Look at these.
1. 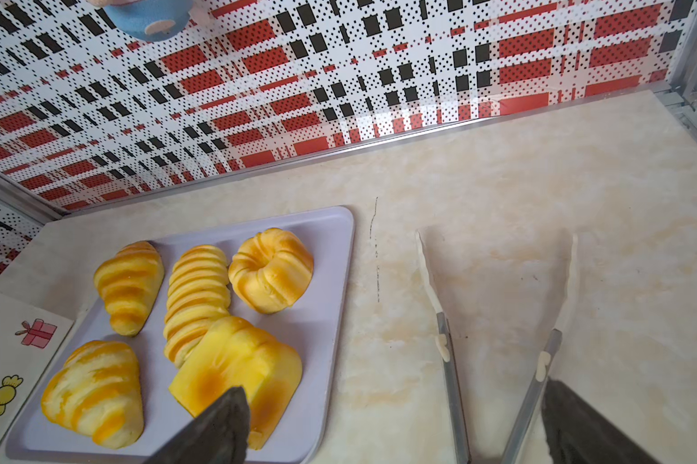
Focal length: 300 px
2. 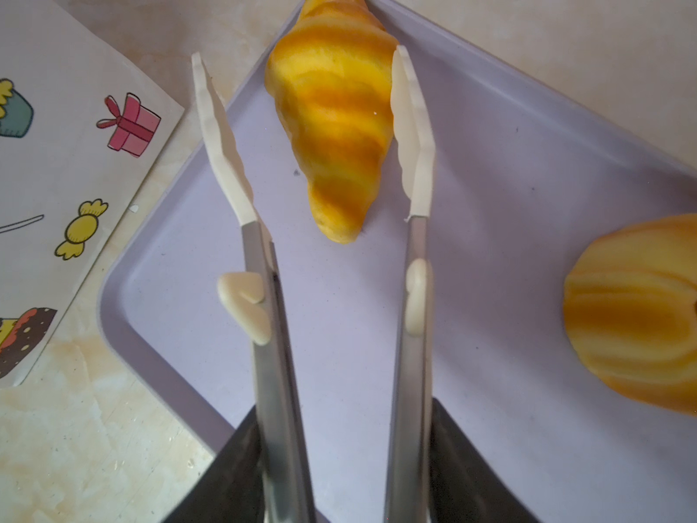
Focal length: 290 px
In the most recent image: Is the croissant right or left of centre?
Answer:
right
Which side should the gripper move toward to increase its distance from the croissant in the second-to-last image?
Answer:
right
